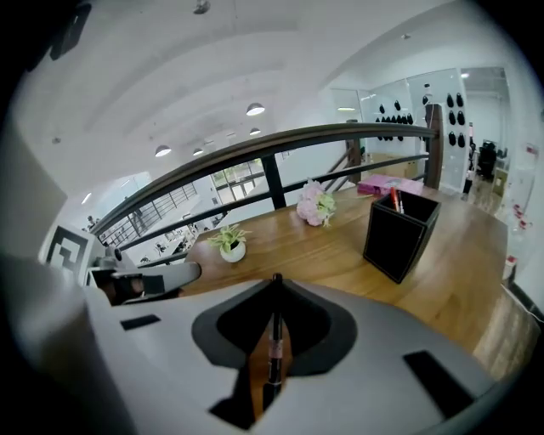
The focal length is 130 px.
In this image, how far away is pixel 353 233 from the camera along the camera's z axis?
0.286m

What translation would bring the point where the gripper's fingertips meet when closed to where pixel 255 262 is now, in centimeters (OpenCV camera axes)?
(-4.4, 5.6, 18.3)

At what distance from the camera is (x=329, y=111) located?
2.494 m

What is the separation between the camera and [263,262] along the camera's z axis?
286mm

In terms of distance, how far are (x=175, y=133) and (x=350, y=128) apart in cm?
539.7

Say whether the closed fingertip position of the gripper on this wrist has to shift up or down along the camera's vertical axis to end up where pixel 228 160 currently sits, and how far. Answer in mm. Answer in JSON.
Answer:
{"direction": "up", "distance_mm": 270}

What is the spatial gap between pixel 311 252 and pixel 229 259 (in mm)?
192

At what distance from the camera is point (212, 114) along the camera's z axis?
3258 millimetres

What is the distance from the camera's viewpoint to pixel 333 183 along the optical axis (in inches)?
82.66

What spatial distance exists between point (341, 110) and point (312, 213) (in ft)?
12.927

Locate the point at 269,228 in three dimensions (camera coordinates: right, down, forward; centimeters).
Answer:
(-2.6, 3.9, 40.6)

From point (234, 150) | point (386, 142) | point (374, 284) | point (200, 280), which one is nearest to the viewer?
point (374, 284)

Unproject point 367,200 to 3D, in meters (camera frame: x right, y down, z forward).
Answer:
(0.318, -0.056, 0.394)

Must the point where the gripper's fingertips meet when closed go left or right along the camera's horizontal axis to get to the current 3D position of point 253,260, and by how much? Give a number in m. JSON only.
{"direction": "left", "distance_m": 0.050}

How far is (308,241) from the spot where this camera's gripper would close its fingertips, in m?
0.217

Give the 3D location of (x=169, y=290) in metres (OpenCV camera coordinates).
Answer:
(-0.116, 0.080, 0.103)

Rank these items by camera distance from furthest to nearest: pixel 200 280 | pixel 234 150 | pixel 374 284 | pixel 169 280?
pixel 234 150 > pixel 200 280 > pixel 374 284 > pixel 169 280

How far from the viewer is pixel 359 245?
25.0 cm

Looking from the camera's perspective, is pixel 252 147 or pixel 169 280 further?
pixel 252 147

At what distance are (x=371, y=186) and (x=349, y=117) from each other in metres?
3.751

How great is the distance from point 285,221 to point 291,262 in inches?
7.06

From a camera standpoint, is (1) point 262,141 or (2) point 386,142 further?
(2) point 386,142

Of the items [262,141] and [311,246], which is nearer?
[311,246]

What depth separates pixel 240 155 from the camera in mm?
450

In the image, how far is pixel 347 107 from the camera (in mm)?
2562

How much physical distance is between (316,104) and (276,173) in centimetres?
352.9

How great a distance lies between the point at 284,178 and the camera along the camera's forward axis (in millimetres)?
1944
